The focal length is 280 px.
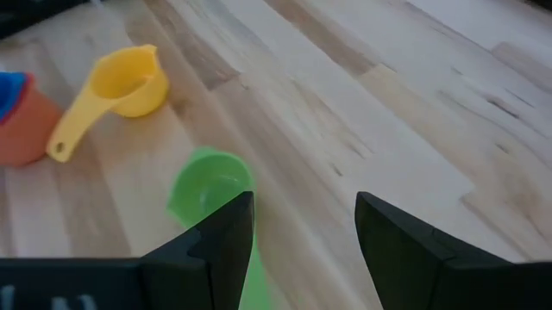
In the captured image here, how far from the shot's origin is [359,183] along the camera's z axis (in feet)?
0.79

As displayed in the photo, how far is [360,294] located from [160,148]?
8.80 inches

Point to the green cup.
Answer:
(211, 186)

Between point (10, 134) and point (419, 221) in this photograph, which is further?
point (10, 134)

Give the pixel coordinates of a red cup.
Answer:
(21, 129)

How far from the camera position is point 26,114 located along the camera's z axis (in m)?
0.25

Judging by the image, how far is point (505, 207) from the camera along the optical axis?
0.712 ft

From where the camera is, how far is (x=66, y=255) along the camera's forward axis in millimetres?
238

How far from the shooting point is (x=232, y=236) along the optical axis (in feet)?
0.24

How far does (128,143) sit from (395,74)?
0.29 m

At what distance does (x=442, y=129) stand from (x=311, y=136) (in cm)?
11.9

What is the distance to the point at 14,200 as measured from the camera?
26.9cm

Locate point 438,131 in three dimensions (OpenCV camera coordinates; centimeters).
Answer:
(14.5, -2.4, 25.5)

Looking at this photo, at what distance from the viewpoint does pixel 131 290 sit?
0.04 meters

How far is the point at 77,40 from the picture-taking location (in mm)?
382

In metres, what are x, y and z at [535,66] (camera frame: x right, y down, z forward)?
(0.256, -0.092, 0.278)

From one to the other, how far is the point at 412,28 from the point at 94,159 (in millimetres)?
377

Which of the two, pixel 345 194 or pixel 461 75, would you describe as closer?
pixel 345 194

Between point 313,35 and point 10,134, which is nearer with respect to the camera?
point 10,134

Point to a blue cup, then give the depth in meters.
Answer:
(10,90), 0.252 meters
